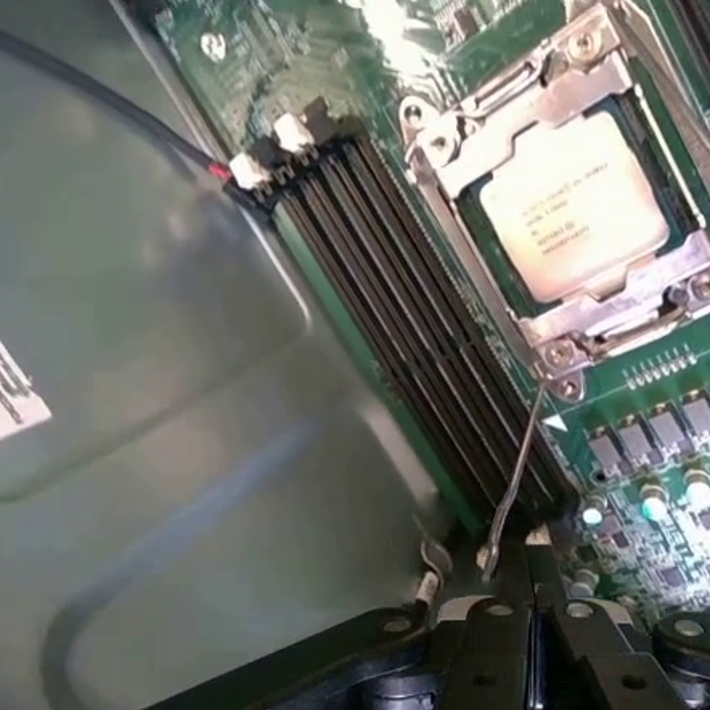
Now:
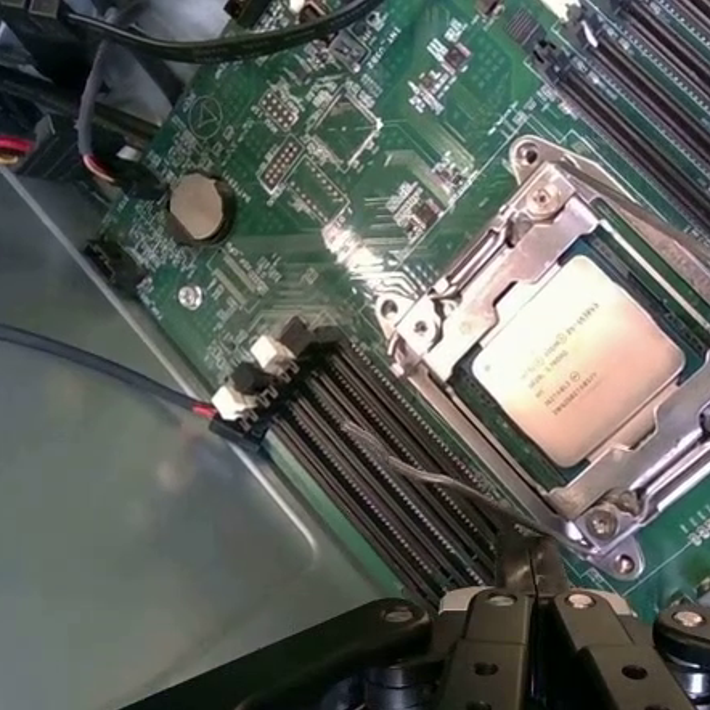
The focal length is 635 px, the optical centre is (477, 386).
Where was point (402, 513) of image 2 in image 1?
[390, 306]
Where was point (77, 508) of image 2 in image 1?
[109, 251]
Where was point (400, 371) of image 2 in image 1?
[413, 179]
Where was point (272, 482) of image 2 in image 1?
[276, 252]
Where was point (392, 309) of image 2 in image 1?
[416, 114]
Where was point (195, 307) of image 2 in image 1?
[217, 59]
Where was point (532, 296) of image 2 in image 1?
[550, 139]
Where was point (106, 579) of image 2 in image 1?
[135, 318]
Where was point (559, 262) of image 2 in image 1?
[584, 114]
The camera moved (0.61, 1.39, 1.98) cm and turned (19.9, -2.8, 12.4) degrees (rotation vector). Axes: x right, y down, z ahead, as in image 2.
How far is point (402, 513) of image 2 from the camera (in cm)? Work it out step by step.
Same point in image 1: (390, 306)
Lens distortion: small
Corrected for the turn = (390, 306) rotated by (-19.9, 2.8, -12.4) degrees = (429, 545)
Shift in y = 545 - 513 = 32 px
Pixels from centre = 545 - 386 = 159 px
Depth = (focal length * move down - pixels from centre * move ahead) / shift = (635 * 1.39 - 159 * 1.98) / 32 = (882.65 - 314.82) / 32 = 567.83 / 32 = 17.7 cm
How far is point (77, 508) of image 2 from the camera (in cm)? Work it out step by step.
Same point in image 1: (109, 251)
Lens distortion: small
Corrected for the turn = (109, 251) rotated by (-19.9, 2.8, -12.4) degrees = (150, 551)
Shift in x = 150 - 77 = 73 px
Pixels from centre = 150 - 477 = -327 px
Depth = (focal length * move right - pixels from centre * move ahead) / shift = (635 * 0.61 - (-327) * 1.98) / 73 = (387.35 - (-647.46)) / 73 = 1034.81 / 73 = 14.2 cm
